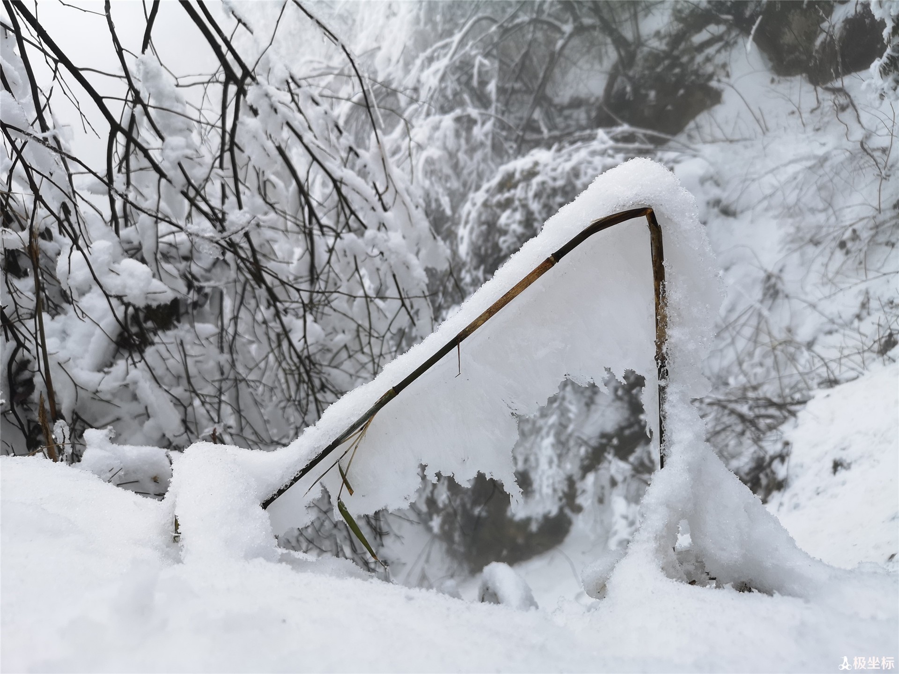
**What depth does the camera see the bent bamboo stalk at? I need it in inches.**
22.6 inches

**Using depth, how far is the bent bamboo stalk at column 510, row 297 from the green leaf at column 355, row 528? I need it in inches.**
11.6 inches

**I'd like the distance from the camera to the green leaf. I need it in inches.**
24.9 inches

